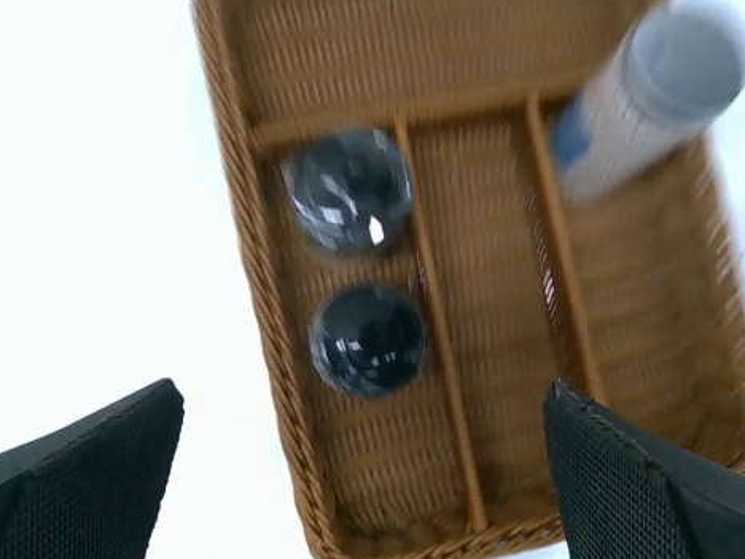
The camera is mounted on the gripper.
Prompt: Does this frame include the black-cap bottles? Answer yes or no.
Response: yes

